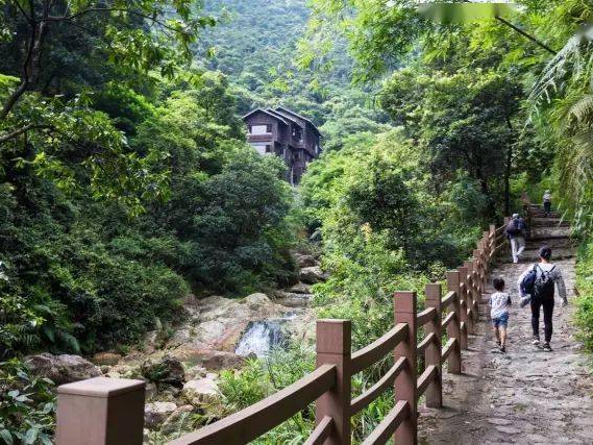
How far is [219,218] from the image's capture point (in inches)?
866

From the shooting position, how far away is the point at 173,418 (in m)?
9.15

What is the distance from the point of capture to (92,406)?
105 cm

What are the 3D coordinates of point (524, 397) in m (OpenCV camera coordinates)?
(2.69, 2.07, 6.02)

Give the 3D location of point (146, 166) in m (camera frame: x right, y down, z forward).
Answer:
(-1.72, -0.64, 5.73)

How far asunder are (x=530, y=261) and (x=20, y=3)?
1684cm

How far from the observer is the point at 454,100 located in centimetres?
2006

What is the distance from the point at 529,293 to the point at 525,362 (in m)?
1.06

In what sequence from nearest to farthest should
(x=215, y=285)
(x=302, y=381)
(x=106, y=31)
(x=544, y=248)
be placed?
(x=302, y=381) → (x=106, y=31) → (x=544, y=248) → (x=215, y=285)

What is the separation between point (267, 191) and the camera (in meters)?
23.9

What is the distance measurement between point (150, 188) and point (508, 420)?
4.44m

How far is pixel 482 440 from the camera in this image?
463cm

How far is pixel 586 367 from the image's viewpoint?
7.06 meters

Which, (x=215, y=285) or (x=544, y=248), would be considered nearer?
(x=544, y=248)

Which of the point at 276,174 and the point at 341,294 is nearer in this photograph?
the point at 341,294

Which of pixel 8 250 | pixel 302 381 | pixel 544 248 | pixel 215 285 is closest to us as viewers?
pixel 302 381

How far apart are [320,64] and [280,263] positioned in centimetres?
1932

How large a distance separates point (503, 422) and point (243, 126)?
28556 mm

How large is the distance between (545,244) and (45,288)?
17.6 meters

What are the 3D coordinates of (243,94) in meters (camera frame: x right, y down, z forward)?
(-5.13, -12.35, 48.45)

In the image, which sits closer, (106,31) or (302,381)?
(302,381)

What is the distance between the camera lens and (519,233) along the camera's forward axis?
1647 cm

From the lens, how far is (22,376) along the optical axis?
3756 millimetres
